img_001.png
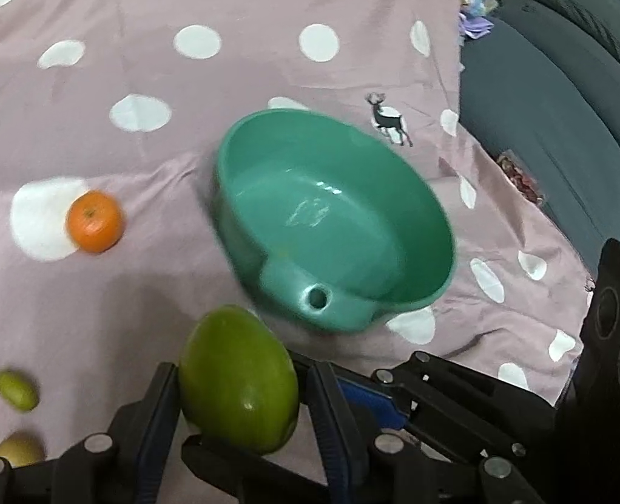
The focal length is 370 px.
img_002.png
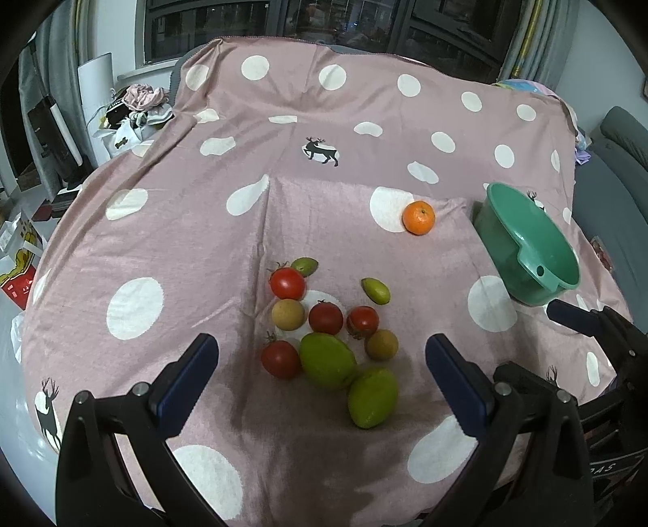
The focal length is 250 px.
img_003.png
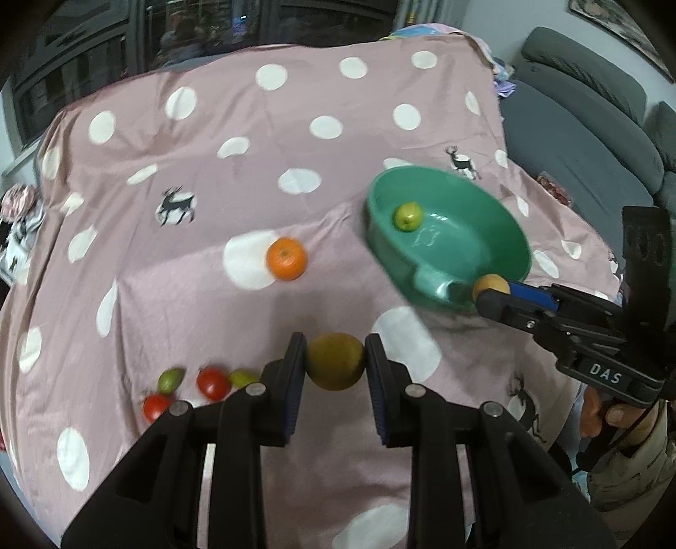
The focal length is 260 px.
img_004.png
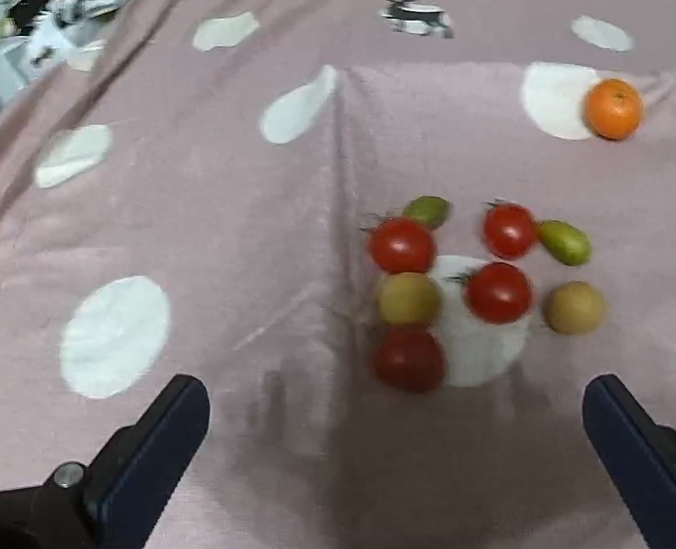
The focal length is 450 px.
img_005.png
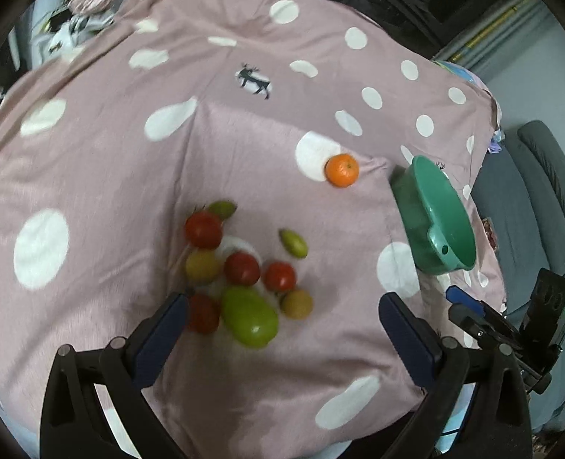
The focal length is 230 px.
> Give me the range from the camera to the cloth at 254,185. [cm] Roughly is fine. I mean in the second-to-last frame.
Approximately 27cm.
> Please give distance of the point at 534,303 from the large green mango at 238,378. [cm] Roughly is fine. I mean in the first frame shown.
Approximately 56cm.
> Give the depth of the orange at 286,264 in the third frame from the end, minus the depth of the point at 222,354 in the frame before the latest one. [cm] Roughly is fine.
6cm.
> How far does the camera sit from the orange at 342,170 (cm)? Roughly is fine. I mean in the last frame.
Approximately 27cm.
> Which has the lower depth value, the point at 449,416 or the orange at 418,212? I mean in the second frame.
The point at 449,416.
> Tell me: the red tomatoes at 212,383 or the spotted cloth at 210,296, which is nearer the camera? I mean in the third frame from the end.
The red tomatoes.
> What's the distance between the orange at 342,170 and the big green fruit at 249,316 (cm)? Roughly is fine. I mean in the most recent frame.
Approximately 21cm.
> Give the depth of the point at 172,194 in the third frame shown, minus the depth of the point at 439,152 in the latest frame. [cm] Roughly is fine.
-22cm.
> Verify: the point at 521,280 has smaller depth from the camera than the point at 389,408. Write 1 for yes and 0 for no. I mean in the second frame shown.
0
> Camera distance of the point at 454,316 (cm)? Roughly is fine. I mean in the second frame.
Approximately 23cm.
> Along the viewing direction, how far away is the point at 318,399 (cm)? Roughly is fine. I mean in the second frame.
Approximately 17cm.
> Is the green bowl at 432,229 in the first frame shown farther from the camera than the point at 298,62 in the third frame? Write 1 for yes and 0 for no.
0
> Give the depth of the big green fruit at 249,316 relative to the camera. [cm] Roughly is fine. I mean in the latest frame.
Approximately 15cm.
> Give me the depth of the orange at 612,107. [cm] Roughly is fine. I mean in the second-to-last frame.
Approximately 25cm.
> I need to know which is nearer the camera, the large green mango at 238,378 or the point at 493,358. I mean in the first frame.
The large green mango at 238,378.
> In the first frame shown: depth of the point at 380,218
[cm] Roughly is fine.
Approximately 38cm.
